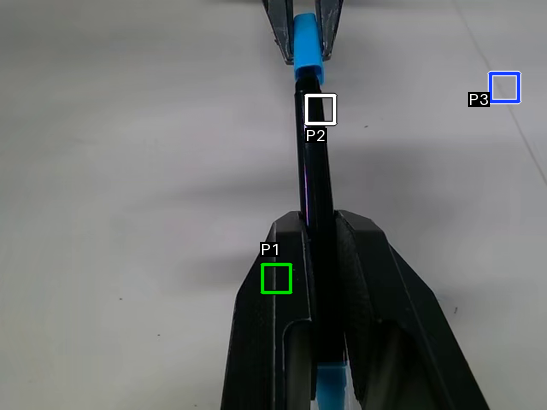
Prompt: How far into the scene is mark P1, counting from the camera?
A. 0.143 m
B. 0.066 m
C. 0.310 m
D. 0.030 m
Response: B

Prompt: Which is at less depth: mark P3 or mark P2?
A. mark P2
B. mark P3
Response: A

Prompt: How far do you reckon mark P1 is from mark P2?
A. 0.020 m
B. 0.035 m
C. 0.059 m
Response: C

